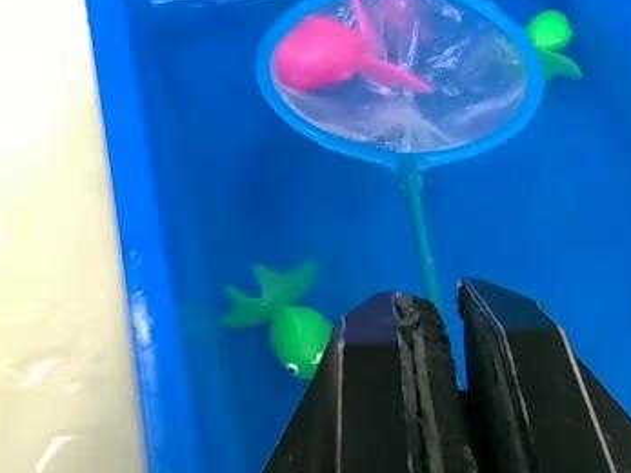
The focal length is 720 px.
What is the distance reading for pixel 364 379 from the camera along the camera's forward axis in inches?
2.69

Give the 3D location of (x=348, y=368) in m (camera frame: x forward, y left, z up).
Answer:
(0.070, -0.003, -0.013)

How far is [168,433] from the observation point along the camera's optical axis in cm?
14.7

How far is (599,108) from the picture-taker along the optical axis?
0.850ft

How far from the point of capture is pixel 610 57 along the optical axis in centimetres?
26.8

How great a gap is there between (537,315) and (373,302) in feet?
0.064

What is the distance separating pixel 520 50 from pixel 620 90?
3.66 inches

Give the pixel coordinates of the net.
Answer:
[400,73]

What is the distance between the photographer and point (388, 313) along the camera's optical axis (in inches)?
3.21

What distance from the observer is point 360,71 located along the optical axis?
0.660 ft

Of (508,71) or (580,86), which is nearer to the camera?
(508,71)

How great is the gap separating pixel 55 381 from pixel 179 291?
0.082 meters

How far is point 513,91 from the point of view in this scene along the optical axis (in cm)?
18.6

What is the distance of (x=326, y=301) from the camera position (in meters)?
0.221

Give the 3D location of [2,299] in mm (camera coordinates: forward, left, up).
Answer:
(252, 105, -21)

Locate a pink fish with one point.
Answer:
(315, 53)

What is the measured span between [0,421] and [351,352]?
19.5 cm
